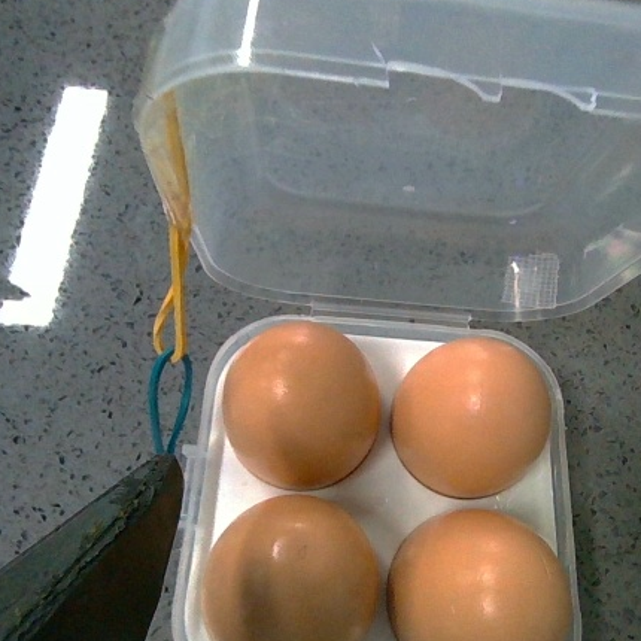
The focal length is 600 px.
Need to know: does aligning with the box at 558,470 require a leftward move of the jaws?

no

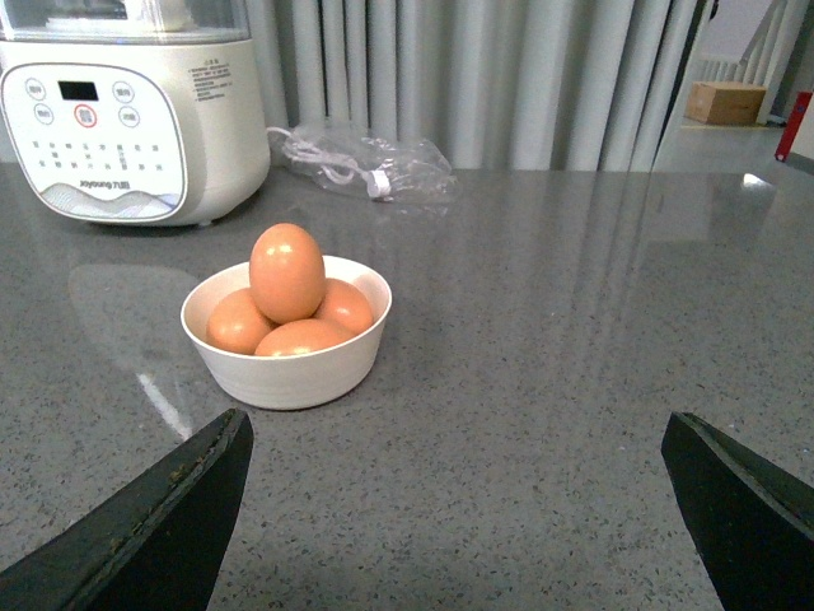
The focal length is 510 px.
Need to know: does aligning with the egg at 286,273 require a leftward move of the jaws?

yes

